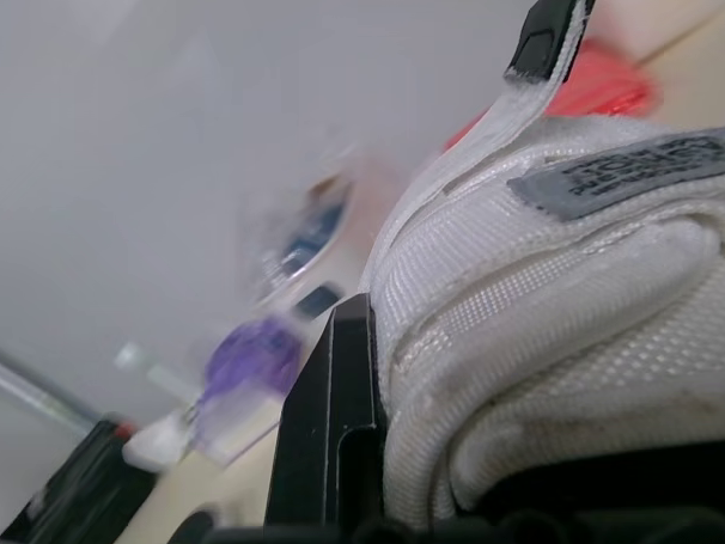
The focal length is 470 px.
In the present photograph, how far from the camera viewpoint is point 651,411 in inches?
2.40

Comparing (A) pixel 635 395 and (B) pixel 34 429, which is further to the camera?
(B) pixel 34 429

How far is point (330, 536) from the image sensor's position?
5.3cm

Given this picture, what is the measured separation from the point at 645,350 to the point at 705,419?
13mm

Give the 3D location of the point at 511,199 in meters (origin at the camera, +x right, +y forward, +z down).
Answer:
(0.022, 0.069, -0.011)

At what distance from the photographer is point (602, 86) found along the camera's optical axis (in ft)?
1.267

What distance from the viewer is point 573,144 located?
7.5 cm

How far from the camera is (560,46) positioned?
0.273 ft

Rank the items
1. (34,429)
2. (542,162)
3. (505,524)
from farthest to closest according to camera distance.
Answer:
(34,429) → (542,162) → (505,524)

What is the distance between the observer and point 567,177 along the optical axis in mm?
67

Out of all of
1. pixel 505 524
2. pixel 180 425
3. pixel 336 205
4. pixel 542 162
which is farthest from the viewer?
pixel 180 425

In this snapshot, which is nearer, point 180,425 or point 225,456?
point 225,456

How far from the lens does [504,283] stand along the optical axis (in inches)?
2.35

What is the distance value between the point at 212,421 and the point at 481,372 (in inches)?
17.71

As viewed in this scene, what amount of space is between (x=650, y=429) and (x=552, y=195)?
1.34 inches

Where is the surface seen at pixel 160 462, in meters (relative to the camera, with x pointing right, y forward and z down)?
(-0.256, 0.585, 0.242)

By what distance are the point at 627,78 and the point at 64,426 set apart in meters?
0.945

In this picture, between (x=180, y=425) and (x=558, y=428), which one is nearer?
(x=558, y=428)

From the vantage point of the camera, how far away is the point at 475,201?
0.243ft

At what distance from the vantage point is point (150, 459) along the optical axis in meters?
0.597

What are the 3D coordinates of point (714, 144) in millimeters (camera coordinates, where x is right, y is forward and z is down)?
(47, 63, -17)

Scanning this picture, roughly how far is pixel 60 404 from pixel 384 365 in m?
0.917

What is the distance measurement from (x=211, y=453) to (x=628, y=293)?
1.565 feet
